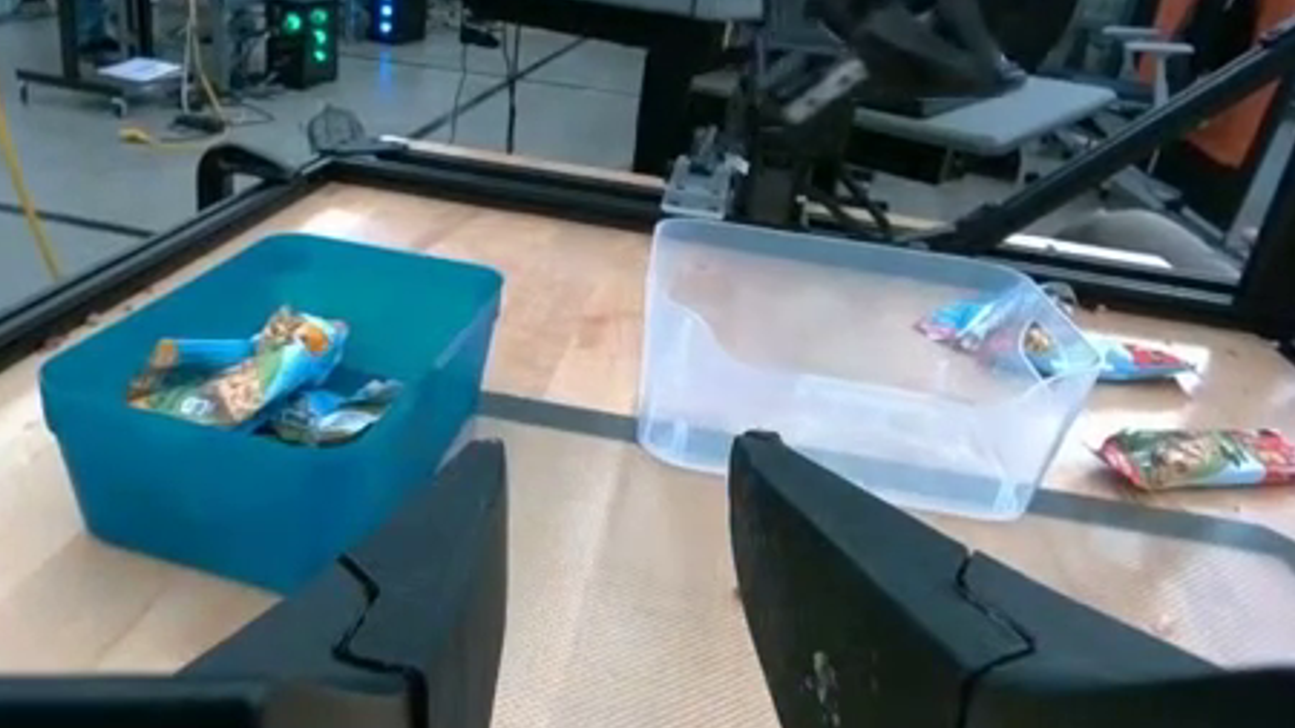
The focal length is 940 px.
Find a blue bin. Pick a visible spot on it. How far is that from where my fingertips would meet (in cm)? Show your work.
Where the fingertips would meet: pixel (611, 466), depth: about 11.0 cm
Blue bin: pixel (234, 504), depth: about 31.5 cm
Ahead = object depth - fingertip depth = 31.5 - 11.0 = 20.5 cm
Right of the fingertips: about -10.9 cm
Down from the fingertips: about 4.9 cm
Straight-line distance = sqrt(ahead^2 + right^2 + down^2) = sqrt(20.5^2 + (-10.9)^2 + 4.9^2) = 23.7 cm
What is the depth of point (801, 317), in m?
0.533
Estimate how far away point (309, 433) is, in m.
0.372
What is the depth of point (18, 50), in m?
4.539
